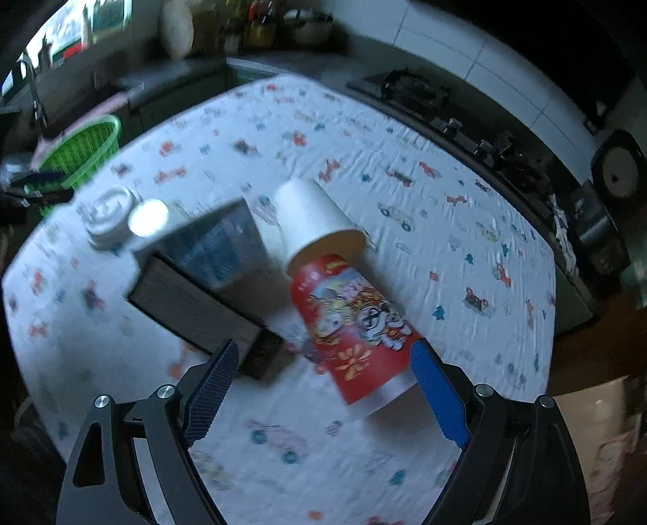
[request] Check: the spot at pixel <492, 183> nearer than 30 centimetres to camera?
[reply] No
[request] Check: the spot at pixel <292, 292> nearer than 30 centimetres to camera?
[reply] Yes
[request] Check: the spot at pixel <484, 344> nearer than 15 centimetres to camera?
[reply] No
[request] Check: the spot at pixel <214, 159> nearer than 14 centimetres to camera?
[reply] No
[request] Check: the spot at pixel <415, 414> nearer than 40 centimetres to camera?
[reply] Yes
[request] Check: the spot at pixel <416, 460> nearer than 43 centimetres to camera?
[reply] Yes
